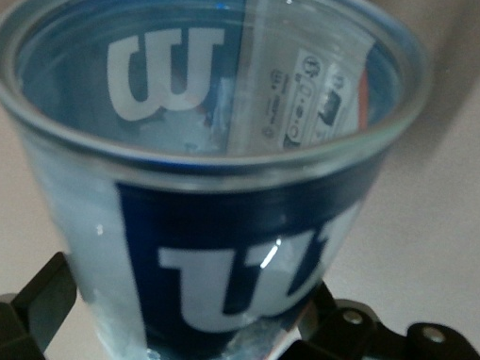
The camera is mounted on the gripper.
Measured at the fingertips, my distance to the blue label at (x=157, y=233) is 9.3 centimetres.
